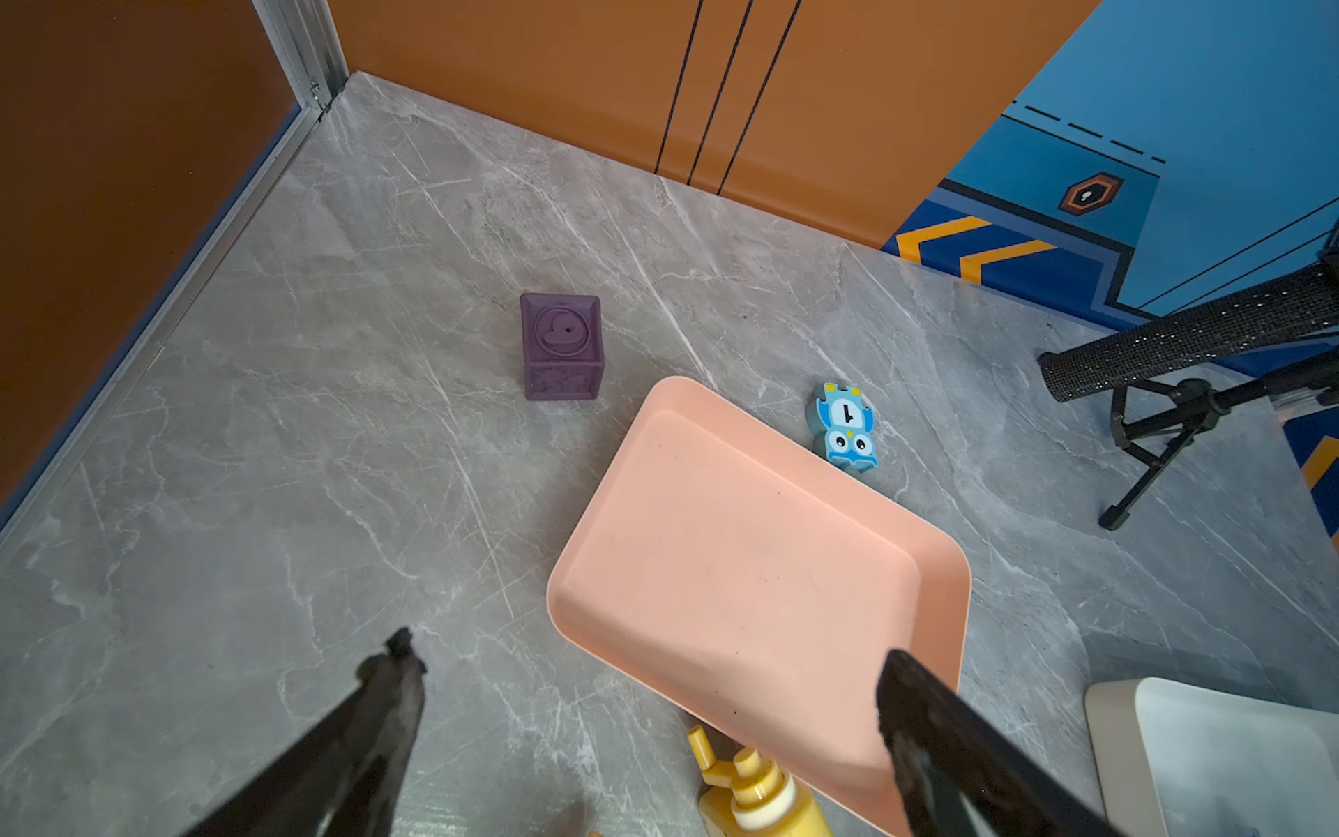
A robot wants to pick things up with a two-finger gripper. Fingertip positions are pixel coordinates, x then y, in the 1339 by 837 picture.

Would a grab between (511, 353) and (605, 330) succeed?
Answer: Yes

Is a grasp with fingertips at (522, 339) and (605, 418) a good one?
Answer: No

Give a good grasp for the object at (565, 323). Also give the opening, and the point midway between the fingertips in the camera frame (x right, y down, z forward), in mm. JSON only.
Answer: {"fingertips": [[508, 354], [611, 352]], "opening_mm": 75, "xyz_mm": [-71, -40, 350]}

